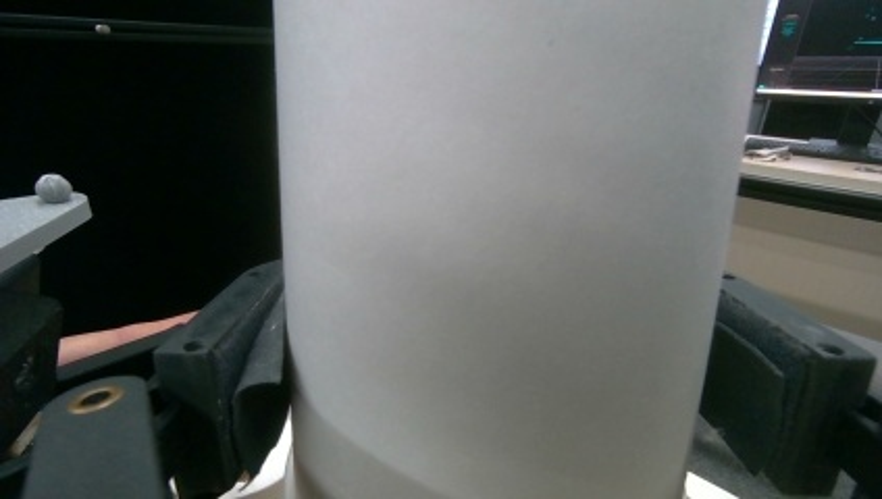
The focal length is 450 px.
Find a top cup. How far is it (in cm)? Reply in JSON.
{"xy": [521, 240], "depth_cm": 5.2}
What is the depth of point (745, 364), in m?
0.07
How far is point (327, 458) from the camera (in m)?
0.07
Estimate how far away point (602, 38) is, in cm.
4.7
